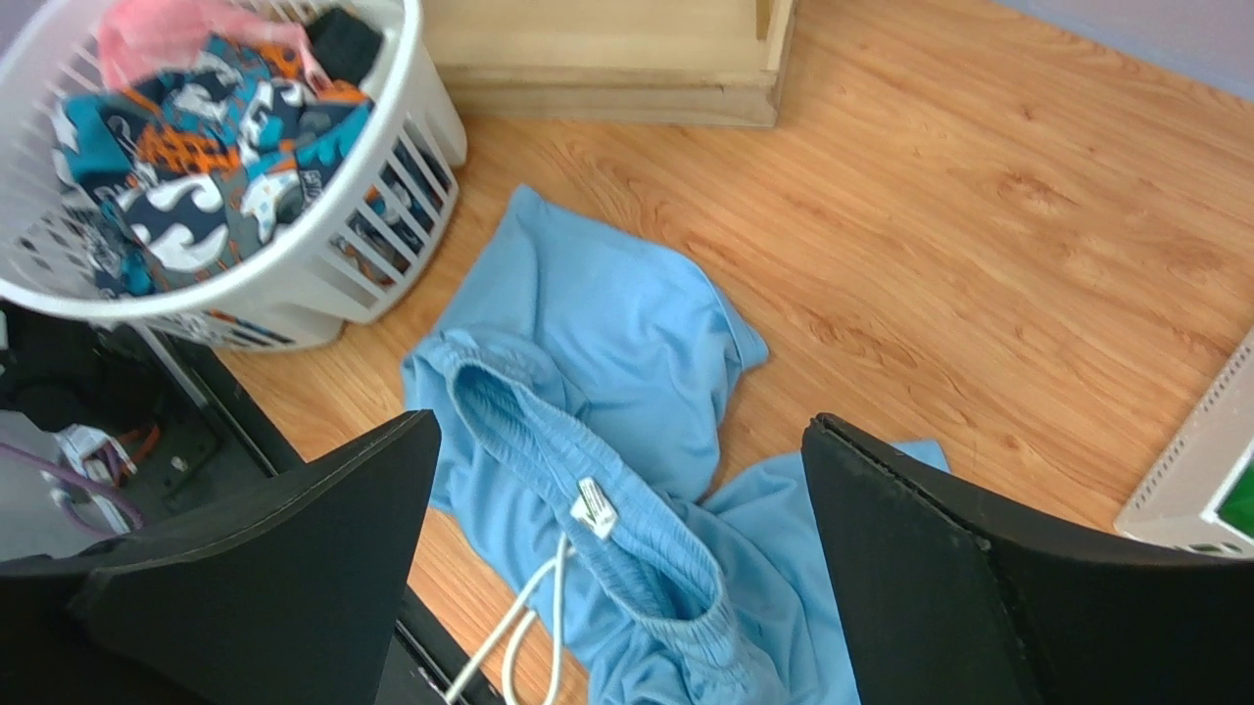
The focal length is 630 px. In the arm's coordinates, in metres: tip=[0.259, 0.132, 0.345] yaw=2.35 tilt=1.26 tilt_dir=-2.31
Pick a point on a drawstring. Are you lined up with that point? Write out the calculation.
Drawstring: at (554, 566)
Where the gripper would land if lowered vertically: (692, 529)
Error right in the picture ~ -0.105 m
Error up in the picture ~ -0.018 m
Picture right, in the arm's axes = (cos(yaw), sin(yaw)) = (cos(2.35), sin(2.35)) = (-0.703, 0.711)
Picture up, in the arm's axes = (-sin(yaw), cos(yaw)) = (-0.711, -0.703)
Move = error right * picture right + error up * picture up = -0.105 * (-0.703, 0.711) + (-0.018) * (-0.711, -0.703) = (0.087, -0.062) m
New position = tip + move = (0.259, 0.132) + (0.087, -0.062) = (0.346, 0.070) m
Distance to move = sqrt(0.087**2 + (-0.062)**2) = 0.107 m
Lined up (within 0.02 m)? 0.107 >= 0.02, so no
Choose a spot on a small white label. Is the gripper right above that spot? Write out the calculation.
Small white label: at (594, 512)
Where the gripper would land if lowered vertically: (692, 529)
Error right in the picture ~ -0.067 m
Error up in the picture ~ 0.014 m
Picture right, in the arm's axes = (cos(yaw), sin(yaw)) = (cos(2.35), sin(2.35)) = (-0.703, 0.711)
Picture up, in the arm's axes = (-sin(yaw), cos(yaw)) = (-0.711, -0.703)
Move = error right * picture right + error up * picture up = -0.067 * (-0.703, 0.711) + 0.014 * (-0.711, -0.703) = (0.037, -0.057) m
New position = tip + move = (0.259, 0.132) + (0.037, -0.057) = (0.296, 0.075) m
Distance to move = sqrt(0.037**2 + (-0.057)**2) = 0.068 m
Lined up (within 0.02 m)? 0.068 >= 0.02, so no
